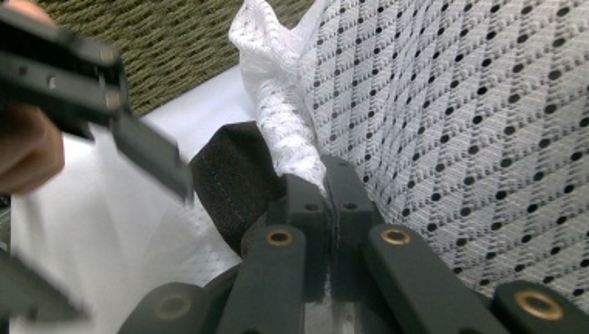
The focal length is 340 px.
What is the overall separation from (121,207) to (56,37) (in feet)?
0.512

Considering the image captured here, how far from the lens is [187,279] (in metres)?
0.207

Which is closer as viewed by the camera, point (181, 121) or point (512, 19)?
point (512, 19)

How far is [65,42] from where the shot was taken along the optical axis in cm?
12.6

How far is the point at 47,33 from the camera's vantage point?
0.410ft

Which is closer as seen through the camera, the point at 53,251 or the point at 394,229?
the point at 394,229

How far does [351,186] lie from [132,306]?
0.598 feet

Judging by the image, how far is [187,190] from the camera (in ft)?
0.435

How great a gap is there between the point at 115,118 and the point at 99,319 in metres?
0.146

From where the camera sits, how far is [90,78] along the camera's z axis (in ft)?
0.426

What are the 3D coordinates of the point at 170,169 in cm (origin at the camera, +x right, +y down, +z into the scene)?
(-4.9, 0.1, 13.1)

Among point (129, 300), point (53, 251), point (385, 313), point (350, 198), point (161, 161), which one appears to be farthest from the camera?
point (53, 251)

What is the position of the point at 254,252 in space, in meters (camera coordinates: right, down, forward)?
(-0.008, 0.017, 0.065)

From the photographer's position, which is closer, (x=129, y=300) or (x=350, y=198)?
(x=350, y=198)

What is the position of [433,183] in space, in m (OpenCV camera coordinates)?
(0.040, 0.005, 0.097)

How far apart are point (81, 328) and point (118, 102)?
0.159m

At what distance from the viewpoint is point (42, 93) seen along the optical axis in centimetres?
11.8

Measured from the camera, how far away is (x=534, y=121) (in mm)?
82

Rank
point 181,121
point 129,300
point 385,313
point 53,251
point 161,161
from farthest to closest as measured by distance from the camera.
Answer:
point 181,121 → point 53,251 → point 129,300 → point 161,161 → point 385,313

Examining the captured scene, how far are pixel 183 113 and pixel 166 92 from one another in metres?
0.027

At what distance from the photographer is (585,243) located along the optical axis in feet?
0.283

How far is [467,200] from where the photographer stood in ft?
0.303

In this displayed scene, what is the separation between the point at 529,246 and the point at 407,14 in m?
0.073
